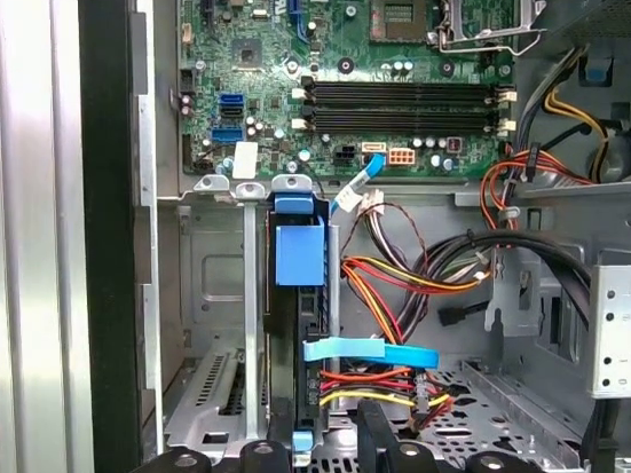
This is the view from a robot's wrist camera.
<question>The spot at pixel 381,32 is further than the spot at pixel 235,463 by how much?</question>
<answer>~22.1 centimeters.</answer>
